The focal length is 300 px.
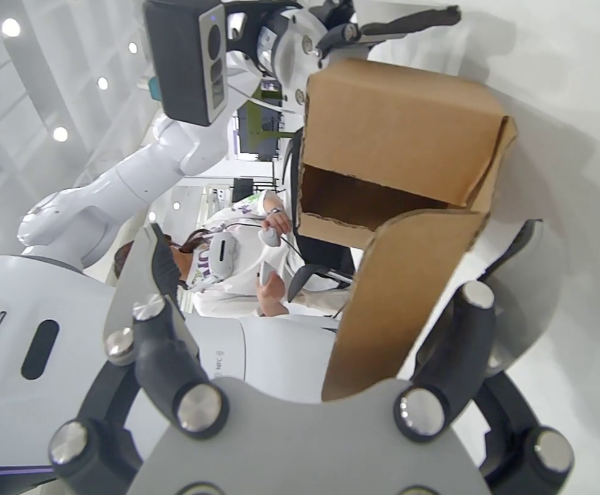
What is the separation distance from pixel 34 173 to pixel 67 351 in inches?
211.19

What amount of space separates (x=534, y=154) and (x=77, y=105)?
6246 mm

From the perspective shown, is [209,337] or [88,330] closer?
[88,330]

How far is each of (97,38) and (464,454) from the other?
6.802m

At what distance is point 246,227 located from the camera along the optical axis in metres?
1.057

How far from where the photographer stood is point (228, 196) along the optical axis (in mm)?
5787

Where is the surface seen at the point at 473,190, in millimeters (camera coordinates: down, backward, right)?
(-23, -113, 71)

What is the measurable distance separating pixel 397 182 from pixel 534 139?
0.225 feet

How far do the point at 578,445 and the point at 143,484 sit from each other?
16.1 centimetres

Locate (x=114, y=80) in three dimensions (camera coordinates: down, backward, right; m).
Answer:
(-3.093, -5.193, -3.496)

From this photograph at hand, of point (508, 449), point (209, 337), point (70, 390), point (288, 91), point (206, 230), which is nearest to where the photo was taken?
point (508, 449)

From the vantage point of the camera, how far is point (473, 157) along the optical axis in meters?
0.108

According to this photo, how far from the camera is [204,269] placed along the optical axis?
106.7 cm

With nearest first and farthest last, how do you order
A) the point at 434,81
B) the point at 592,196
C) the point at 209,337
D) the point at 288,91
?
the point at 592,196, the point at 434,81, the point at 288,91, the point at 209,337

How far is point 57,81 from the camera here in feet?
13.623

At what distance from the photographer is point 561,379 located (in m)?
0.121

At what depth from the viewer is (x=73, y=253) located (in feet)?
1.708

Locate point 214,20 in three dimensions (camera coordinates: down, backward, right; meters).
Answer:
(-0.121, -0.141, -0.047)

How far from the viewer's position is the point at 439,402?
0.059 meters

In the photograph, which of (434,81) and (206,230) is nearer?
(434,81)

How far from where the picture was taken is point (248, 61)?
0.776ft

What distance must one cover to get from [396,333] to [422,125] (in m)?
0.081

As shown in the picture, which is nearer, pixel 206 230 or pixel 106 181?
pixel 106 181
